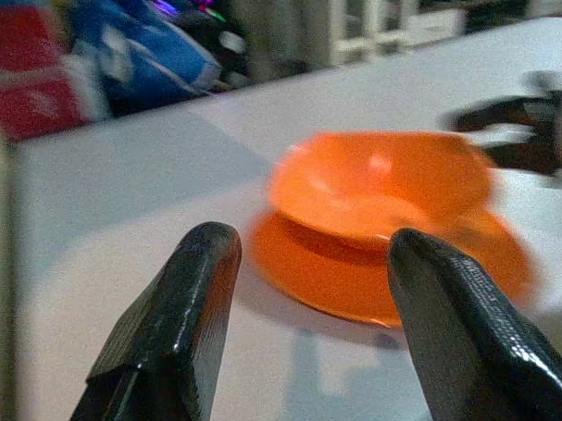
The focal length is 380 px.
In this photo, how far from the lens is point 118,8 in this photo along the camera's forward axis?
0.772m

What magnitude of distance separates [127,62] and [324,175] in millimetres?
599

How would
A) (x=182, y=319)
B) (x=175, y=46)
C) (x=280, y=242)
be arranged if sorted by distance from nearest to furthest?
(x=182, y=319)
(x=280, y=242)
(x=175, y=46)

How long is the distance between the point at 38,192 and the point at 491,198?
0.501 m

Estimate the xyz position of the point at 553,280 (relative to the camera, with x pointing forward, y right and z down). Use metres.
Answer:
(0.278, 0.202, 0.052)

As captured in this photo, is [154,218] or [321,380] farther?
[154,218]

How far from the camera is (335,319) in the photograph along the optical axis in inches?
10.32

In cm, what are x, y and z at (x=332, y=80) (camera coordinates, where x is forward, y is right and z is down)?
(82.5, 11.4, -28.4)

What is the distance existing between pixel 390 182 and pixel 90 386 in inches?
13.57

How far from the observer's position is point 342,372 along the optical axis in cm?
23.0

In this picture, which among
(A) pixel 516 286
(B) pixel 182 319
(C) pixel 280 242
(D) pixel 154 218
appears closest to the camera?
(B) pixel 182 319

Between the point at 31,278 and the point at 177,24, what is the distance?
34.11 inches

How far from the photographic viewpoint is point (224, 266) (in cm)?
8.1

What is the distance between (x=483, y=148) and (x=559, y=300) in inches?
5.01

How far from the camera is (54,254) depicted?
1.175 ft

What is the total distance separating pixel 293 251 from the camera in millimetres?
311

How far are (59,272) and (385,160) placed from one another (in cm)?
32.0

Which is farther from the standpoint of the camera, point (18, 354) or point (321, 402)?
point (18, 354)

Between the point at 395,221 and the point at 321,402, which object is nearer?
the point at 321,402

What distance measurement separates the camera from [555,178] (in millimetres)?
279

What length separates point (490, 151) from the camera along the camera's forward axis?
0.305 meters

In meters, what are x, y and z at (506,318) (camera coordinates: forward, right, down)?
(0.061, 0.037, 0.018)

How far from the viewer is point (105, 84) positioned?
76.5 cm
